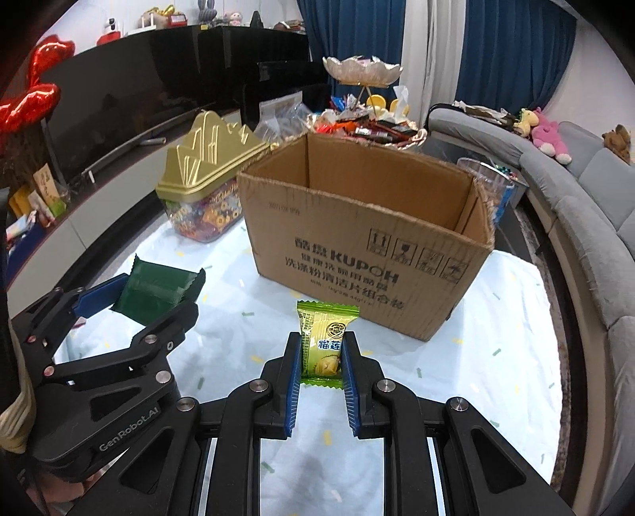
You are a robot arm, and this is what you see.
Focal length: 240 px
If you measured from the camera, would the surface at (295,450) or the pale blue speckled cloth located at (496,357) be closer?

The surface at (295,450)

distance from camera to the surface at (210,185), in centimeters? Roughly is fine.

31 centimeters

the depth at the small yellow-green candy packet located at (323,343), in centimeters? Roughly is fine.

11 centimeters

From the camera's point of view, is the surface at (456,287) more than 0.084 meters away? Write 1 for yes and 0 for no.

1

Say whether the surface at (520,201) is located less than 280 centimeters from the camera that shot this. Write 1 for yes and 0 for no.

1

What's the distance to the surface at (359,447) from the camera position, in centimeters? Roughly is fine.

18 centimeters

